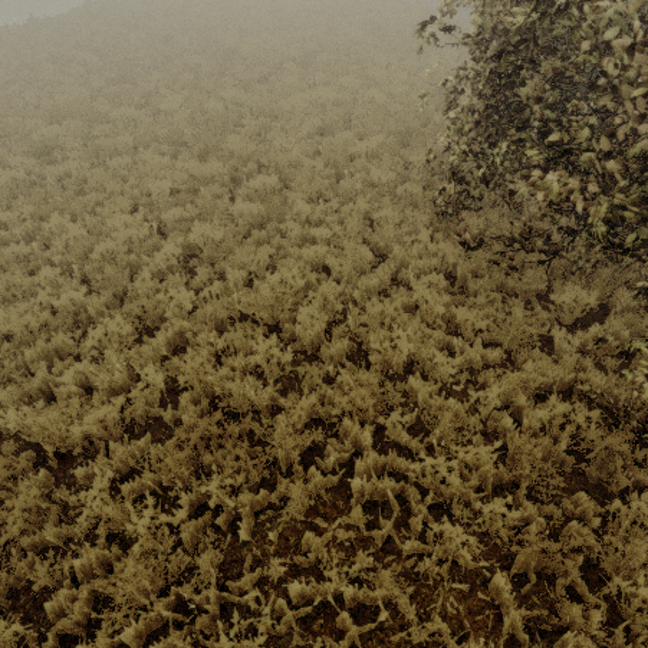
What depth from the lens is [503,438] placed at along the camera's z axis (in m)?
4.83

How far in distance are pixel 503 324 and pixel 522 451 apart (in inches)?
70.7

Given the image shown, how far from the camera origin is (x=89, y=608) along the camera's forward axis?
15.0ft

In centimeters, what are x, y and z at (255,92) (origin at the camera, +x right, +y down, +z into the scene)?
(-221, -747, 1418)

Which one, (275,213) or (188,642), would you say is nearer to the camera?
(188,642)

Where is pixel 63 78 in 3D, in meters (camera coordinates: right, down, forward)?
(-9.44, -8.99, 16.34)

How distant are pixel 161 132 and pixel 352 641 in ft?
40.6

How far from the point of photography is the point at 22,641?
4481mm

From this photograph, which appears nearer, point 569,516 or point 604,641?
point 604,641

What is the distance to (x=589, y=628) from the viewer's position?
387cm

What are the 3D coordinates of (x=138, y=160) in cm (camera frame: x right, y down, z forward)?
(-457, -410, 1125)

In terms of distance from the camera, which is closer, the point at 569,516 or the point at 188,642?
the point at 188,642

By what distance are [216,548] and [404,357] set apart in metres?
2.87

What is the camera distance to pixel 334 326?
6905 mm

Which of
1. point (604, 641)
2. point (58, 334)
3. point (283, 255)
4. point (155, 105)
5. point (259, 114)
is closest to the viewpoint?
point (604, 641)

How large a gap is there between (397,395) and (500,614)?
2178 mm

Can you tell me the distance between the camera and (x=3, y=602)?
15.4ft

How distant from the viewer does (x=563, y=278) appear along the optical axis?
7.27 m

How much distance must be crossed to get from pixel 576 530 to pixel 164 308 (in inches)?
233

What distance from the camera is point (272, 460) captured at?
5.34 m

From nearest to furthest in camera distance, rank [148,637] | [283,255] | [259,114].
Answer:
[148,637]
[283,255]
[259,114]

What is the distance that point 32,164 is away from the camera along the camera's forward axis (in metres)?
10.8

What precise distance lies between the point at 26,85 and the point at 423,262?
16.9 meters
